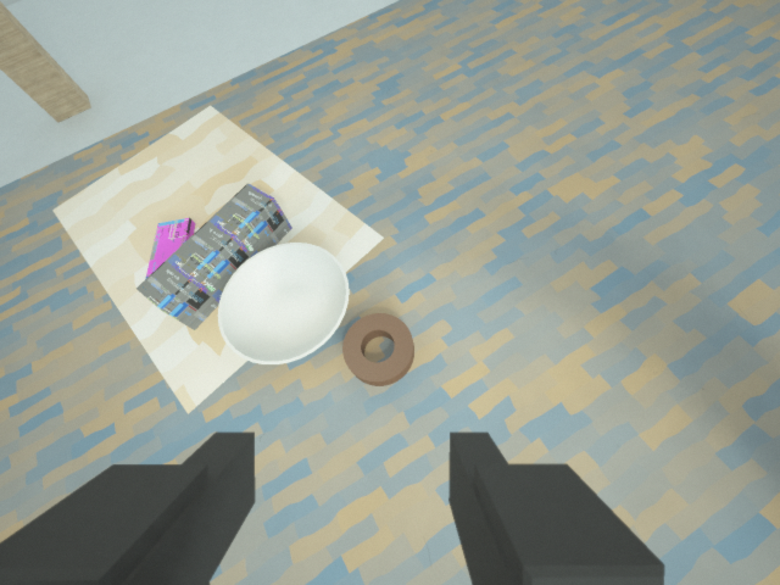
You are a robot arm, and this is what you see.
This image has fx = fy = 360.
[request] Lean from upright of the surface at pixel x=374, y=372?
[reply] Approx. 90 degrees.
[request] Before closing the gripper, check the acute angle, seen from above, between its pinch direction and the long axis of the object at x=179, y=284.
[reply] Approx. 54 degrees.
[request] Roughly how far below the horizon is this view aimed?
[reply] Approx. 62 degrees.
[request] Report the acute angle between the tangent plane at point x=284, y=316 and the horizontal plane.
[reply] Approx. 0 degrees.
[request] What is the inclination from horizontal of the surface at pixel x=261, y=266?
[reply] Approx. 52 degrees.
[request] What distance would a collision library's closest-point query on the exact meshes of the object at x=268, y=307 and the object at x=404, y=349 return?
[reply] Approx. 1.1 centimeters.
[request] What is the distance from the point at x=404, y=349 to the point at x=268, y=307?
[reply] Approx. 15.8 centimeters.
